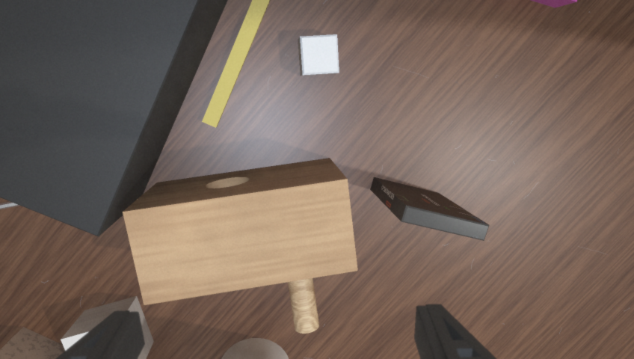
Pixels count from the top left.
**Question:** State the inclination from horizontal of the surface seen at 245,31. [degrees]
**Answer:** about 0 deg

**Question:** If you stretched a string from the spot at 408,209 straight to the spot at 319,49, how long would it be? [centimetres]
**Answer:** about 11 centimetres

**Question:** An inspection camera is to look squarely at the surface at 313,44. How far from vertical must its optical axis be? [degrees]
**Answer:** about 0 deg

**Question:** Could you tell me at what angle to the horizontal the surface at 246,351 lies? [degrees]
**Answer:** about 84 deg

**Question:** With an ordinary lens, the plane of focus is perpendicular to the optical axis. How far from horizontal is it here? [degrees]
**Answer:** about 13 deg

